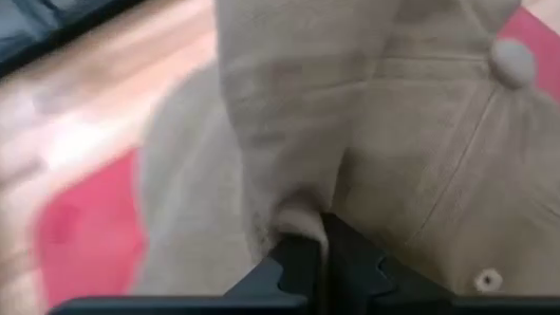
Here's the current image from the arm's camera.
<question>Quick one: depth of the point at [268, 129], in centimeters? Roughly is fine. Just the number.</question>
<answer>9</answer>
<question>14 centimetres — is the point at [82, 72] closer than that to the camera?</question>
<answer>no</answer>
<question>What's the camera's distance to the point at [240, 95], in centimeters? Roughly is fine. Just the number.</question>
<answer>9</answer>
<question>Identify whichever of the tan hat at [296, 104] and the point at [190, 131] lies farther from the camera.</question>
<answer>point at [190, 131]</answer>
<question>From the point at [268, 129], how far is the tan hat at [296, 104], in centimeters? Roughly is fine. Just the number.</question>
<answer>1</answer>
